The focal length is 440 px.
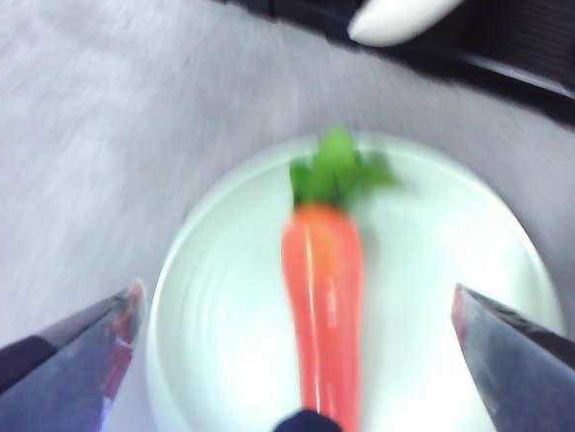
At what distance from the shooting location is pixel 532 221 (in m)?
0.23

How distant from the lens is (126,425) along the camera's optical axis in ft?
0.85

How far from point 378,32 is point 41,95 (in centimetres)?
28.0

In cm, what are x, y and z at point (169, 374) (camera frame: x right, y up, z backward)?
(-6.4, -8.6, -24.4)

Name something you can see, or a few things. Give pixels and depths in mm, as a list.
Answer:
- plate (214, 301): 264 mm
- carrot (323, 291): 214 mm

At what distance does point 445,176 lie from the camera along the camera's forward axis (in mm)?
247

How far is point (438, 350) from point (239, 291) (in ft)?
0.37

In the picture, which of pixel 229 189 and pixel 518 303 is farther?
pixel 229 189

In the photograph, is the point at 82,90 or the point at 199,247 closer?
the point at 199,247

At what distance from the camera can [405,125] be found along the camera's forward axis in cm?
26.4

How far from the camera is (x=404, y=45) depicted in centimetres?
26.2

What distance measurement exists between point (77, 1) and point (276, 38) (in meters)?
0.19

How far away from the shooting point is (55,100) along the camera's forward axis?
1.148 feet

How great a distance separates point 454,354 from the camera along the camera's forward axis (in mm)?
220

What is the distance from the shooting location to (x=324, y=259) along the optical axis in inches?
8.54

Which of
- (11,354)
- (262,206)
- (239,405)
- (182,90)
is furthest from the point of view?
(182,90)

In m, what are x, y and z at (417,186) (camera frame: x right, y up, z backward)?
(0.074, 0.017, -0.250)
